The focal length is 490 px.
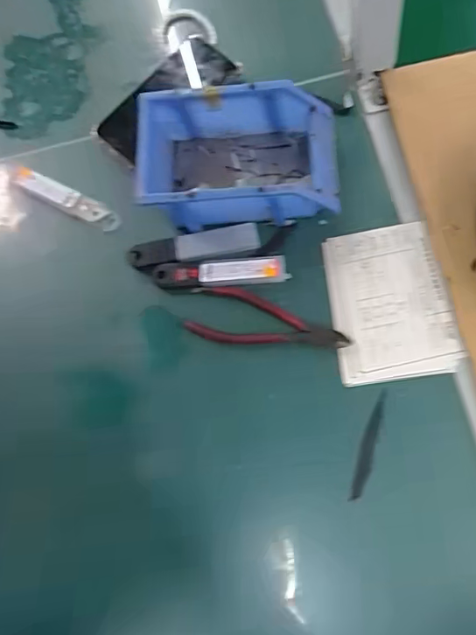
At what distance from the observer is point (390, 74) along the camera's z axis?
0.500m

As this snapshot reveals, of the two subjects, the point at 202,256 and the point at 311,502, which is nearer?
the point at 202,256

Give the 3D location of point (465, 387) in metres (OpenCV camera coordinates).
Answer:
(0.215, 0.065, 0.429)

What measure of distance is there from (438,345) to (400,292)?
0.064m

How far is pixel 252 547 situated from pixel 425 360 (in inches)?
13.37

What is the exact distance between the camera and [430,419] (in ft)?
1.929

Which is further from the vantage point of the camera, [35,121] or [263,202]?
[35,121]

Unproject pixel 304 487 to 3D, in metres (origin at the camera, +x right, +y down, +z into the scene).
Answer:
(0.093, 0.216, 0.633)

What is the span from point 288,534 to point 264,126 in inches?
19.04

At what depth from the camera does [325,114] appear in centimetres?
49.6

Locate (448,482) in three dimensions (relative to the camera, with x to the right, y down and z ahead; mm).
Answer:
(261, 201, 571)

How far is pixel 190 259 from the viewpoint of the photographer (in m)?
0.508

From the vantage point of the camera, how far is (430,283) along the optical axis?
45.6 centimetres

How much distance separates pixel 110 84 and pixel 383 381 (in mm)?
459

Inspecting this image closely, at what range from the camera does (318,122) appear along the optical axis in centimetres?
48.1

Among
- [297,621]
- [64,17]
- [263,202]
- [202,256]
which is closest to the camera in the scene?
[263,202]

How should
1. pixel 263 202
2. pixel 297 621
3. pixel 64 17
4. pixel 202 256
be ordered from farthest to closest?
pixel 64 17 > pixel 297 621 > pixel 202 256 > pixel 263 202

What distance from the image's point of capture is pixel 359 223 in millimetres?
487

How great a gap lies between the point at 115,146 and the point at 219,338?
0.241 m

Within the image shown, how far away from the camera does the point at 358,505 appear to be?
0.611 metres

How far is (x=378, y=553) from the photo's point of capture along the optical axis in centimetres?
58.2

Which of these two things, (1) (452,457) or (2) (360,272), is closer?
(2) (360,272)

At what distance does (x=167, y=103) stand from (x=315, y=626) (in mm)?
580
